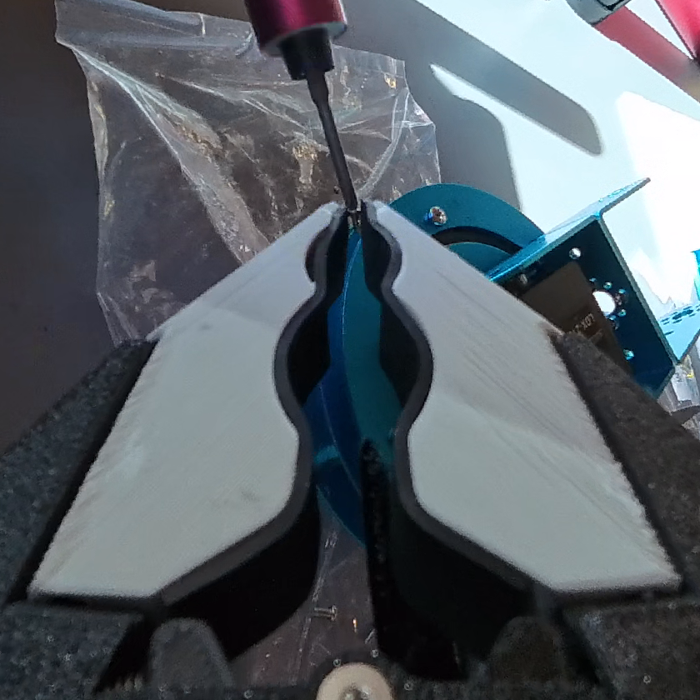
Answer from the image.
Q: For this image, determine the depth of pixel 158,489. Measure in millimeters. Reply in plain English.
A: Pixel 158,489 lies at roughly 76mm from the camera.
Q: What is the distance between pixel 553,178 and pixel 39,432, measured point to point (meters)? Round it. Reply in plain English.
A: distance from pixel 553,178 to pixel 39,432 is roughly 0.36m
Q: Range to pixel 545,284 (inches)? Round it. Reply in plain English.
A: From the viewpoint of this photo, pixel 545,284 is 7in away.
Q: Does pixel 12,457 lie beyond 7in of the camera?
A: no
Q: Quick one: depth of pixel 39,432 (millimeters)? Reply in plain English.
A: From where the picture was taken, pixel 39,432 is about 83mm away.
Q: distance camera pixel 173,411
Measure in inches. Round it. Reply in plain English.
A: In camera coordinates, pixel 173,411 has a depth of 3in.
